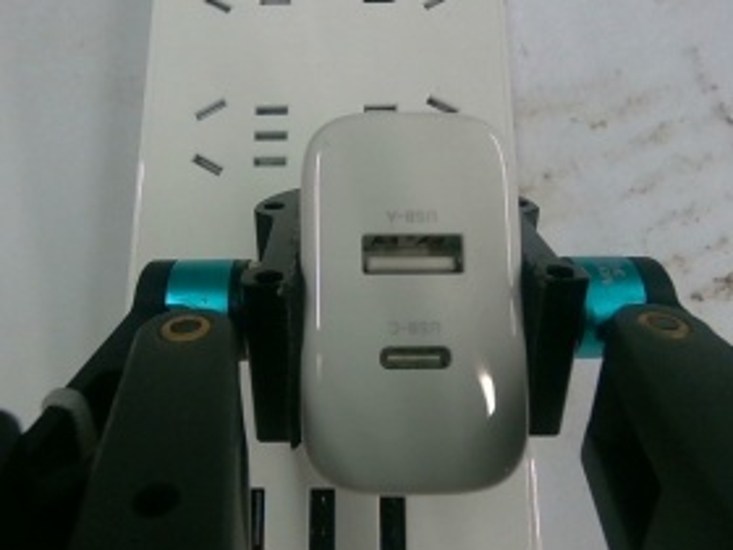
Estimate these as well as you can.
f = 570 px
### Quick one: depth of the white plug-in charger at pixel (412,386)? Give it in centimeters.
8.6 centimeters

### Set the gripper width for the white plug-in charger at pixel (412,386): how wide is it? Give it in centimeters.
3.2 centimeters

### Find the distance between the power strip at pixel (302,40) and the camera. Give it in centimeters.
13.6 centimeters

